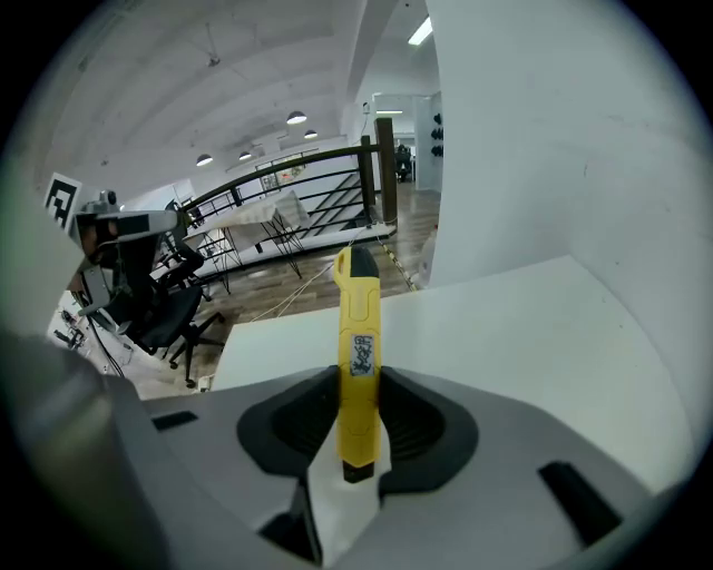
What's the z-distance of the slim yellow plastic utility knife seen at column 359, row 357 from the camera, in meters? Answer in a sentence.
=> The slim yellow plastic utility knife seen at column 359, row 357 sits about 0.1 metres away.
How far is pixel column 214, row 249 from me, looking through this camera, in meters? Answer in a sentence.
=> The depth is 2.1 metres.
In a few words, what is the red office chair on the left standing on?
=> The floor, but the chair is black.
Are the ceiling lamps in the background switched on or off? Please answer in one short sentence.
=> The ceiling lamps are switched on.
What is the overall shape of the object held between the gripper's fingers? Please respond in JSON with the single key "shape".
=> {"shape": "long and narrow"}
